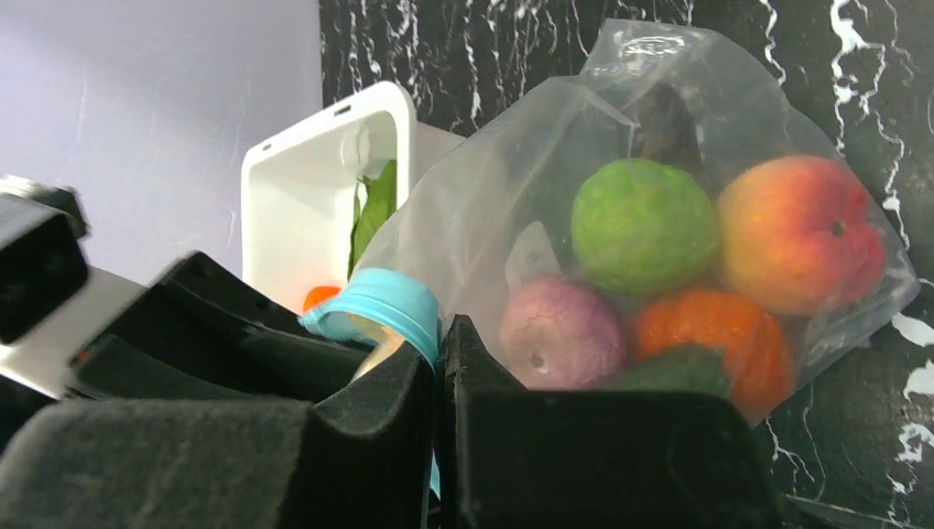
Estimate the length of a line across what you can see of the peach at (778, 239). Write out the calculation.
Real size ≈ 8.2 cm
Edges: (723, 253), (868, 219)
Size in pixels = sqrt((868 - 723)^2 + (253 - 219)^2) = 149 px
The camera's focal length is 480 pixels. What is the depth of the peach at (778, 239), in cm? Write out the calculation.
Distance from the camera = focal length * real size / size in pixels = 480 * 8.2 / 149 = 26.4 cm
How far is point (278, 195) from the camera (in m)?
0.688
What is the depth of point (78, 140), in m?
0.620
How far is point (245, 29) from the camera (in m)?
0.759
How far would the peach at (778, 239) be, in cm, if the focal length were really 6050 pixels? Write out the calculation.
Distance from the camera = focal length * real size / size in pixels = 6050 * 8.2 / 149 = 333.0 cm
